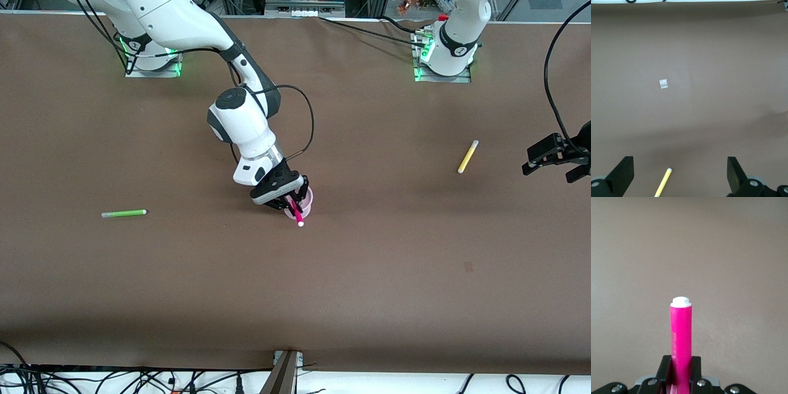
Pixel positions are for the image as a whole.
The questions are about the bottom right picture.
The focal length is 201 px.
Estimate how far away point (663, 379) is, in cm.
12.5
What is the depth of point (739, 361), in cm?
26.8
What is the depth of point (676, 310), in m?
0.138
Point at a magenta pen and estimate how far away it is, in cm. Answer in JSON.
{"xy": [681, 347], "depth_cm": 13.9}
